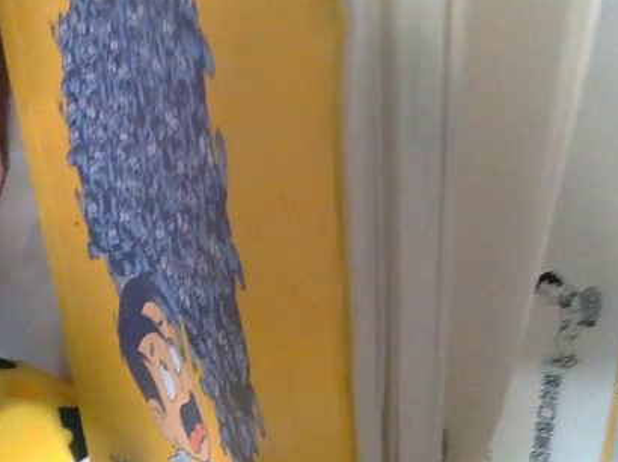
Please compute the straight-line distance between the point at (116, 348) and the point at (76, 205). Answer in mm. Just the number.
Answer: 37
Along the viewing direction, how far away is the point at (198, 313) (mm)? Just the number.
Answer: 108
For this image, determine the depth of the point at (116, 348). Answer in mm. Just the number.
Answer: 148
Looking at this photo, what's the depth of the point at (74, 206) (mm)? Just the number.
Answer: 146
